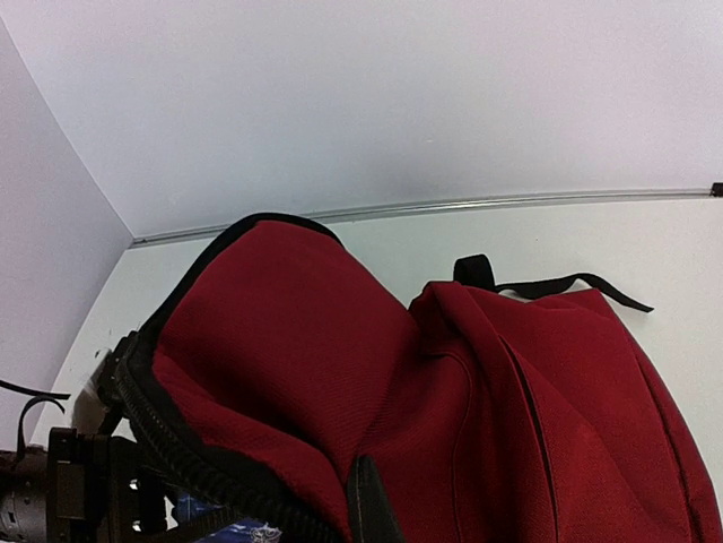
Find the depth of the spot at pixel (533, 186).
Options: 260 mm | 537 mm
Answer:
537 mm
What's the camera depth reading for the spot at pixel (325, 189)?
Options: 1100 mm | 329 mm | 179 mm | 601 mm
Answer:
601 mm
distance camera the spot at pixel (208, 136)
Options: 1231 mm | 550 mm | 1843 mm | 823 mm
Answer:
550 mm
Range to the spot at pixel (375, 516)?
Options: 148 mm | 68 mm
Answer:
68 mm
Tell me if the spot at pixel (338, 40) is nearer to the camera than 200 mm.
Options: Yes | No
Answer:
No
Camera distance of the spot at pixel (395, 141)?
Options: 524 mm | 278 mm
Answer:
524 mm
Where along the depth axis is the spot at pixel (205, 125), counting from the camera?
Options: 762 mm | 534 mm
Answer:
534 mm
